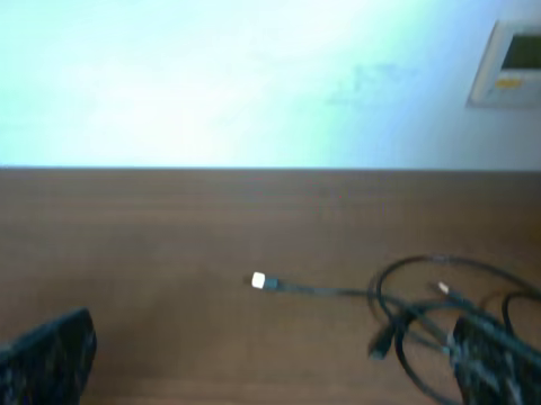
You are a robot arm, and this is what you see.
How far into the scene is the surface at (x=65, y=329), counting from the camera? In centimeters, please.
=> The picture puts the surface at (x=65, y=329) at a depth of 8.2 cm.
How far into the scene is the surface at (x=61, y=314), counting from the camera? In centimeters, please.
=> The picture puts the surface at (x=61, y=314) at a depth of 43.3 cm.
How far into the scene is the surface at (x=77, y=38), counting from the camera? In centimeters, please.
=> The picture puts the surface at (x=77, y=38) at a depth of 53.1 cm.
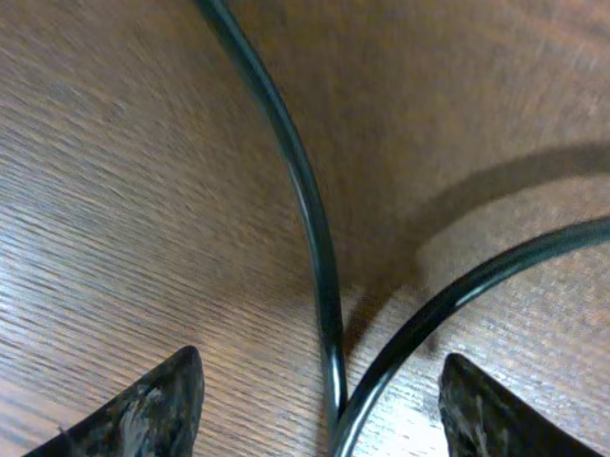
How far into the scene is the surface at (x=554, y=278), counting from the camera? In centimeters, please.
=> The picture puts the surface at (x=554, y=278) at a depth of 9.9 cm.
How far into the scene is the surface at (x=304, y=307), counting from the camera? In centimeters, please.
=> The picture puts the surface at (x=304, y=307) at a depth of 10.5 cm.
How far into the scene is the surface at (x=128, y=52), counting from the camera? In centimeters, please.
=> The picture puts the surface at (x=128, y=52) at a depth of 9.8 cm.
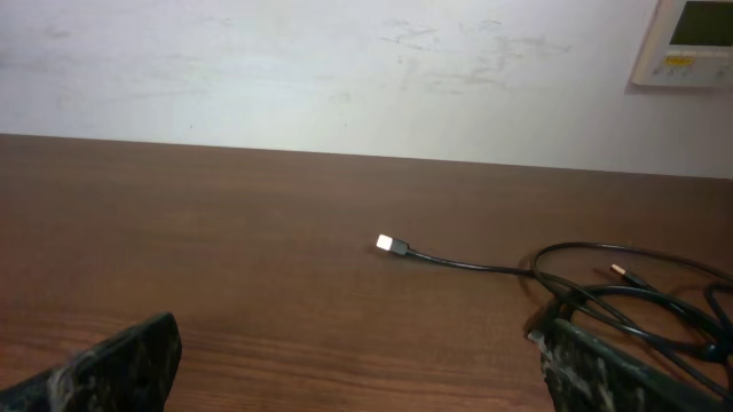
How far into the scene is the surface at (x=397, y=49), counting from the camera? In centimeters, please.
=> The picture puts the surface at (x=397, y=49) at a depth of 54.1 cm.
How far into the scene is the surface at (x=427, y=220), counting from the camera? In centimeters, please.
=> The picture puts the surface at (x=427, y=220) at a depth of 45.9 cm.
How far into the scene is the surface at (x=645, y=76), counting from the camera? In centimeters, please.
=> The picture puts the surface at (x=645, y=76) at a depth of 52.0 cm.
